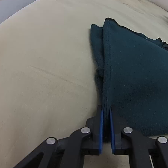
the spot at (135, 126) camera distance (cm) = 11.5
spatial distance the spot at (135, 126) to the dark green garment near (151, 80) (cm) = 8.1
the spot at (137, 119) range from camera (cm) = 12.0
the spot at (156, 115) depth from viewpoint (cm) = 12.5
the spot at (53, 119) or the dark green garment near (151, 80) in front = spot at (53, 119)
